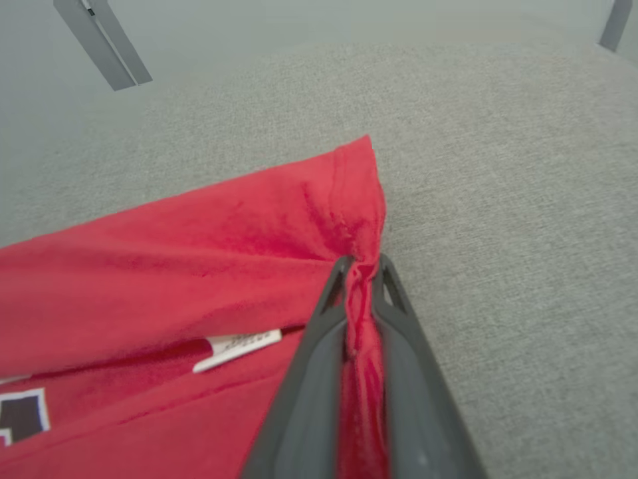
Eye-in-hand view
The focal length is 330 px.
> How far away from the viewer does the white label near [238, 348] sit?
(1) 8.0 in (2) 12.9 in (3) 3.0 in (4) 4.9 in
(4)
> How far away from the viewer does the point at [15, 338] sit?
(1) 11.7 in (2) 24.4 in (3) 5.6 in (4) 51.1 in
(3)
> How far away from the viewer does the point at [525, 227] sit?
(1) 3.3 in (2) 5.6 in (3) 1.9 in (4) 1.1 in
(2)
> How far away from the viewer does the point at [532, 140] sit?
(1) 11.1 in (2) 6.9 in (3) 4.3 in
(2)
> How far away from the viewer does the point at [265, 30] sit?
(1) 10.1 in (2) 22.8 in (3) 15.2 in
(2)
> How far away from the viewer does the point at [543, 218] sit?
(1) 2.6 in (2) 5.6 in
(2)
